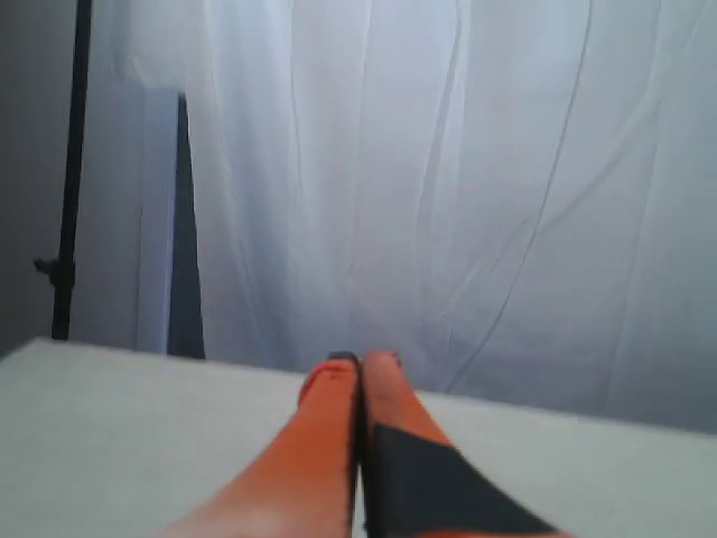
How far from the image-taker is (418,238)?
0.822 m

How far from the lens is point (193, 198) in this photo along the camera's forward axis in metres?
0.864

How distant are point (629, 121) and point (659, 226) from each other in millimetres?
156

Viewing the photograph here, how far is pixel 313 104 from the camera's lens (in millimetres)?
786

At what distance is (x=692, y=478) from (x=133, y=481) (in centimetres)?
58.0

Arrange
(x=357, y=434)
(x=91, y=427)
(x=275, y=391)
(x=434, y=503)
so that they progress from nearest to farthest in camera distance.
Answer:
(x=434, y=503) → (x=357, y=434) → (x=91, y=427) → (x=275, y=391)

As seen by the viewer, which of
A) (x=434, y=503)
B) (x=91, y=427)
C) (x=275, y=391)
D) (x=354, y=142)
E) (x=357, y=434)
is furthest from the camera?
(x=354, y=142)

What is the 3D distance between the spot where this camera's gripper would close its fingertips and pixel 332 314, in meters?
0.743

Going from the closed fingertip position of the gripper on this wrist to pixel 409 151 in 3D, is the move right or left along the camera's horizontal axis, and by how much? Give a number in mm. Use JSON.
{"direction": "right", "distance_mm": 75}

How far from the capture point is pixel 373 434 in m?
0.087

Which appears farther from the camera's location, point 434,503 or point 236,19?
point 236,19

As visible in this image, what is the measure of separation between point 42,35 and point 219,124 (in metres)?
0.371

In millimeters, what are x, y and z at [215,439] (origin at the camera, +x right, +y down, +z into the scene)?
(-141, 196, 557)

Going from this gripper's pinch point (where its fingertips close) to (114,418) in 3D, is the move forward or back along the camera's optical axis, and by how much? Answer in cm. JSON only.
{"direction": "forward", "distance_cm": 45.1}

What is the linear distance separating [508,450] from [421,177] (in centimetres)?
38.0

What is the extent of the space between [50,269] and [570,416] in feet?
2.427

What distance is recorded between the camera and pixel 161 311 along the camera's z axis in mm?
1037

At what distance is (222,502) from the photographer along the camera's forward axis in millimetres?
66

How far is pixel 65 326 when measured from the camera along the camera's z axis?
0.799 m

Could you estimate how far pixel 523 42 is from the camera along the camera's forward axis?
2.414ft

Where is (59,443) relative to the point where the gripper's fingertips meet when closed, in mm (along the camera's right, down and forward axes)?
(-278, 154, 400)

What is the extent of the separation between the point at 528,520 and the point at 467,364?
825mm

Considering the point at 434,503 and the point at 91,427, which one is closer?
the point at 434,503

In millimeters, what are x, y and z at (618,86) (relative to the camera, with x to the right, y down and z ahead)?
(349, -209, 741)

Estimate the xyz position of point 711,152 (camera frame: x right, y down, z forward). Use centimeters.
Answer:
(47.6, -12.2, 74.7)

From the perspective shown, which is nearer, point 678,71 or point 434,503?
point 434,503

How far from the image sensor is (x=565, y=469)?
1.957 feet
